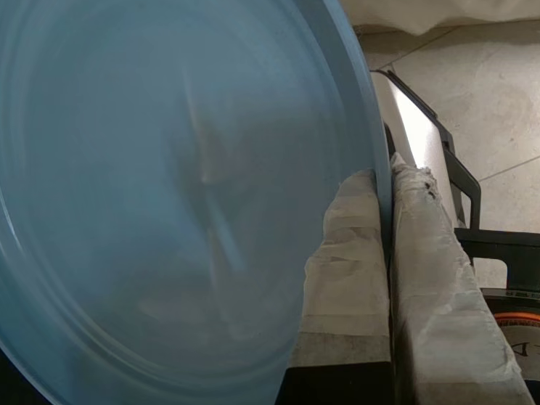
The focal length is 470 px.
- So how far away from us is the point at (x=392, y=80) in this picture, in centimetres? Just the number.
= 84.6
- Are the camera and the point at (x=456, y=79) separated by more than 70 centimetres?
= Yes.
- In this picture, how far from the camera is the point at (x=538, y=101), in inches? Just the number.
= 38.6
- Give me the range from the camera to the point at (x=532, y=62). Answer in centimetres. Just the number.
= 97.1
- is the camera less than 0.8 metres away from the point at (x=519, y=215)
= No.
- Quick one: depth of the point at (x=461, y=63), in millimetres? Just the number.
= 1048
